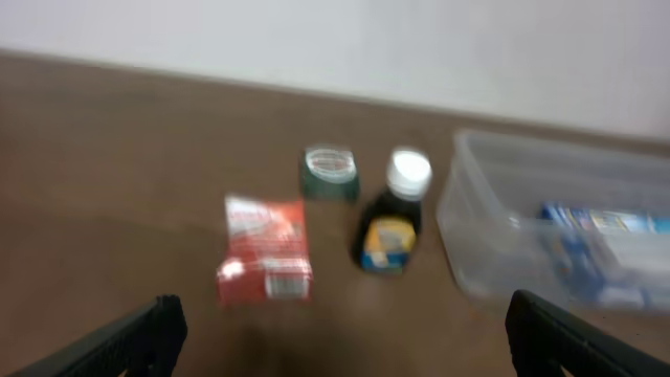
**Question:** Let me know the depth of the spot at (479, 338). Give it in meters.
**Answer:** The camera is 0.27 meters from the spot at (479, 338).

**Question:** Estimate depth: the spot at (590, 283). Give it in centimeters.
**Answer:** Approximately 29 centimeters.

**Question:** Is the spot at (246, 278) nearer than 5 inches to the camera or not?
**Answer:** No.

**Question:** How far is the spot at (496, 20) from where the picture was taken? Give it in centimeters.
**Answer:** It's 52 centimeters away.

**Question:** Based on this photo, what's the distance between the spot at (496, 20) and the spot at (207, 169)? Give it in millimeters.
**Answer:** ~481 millimeters

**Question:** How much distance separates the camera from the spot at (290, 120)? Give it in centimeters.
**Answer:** Estimated at 50 centimeters.

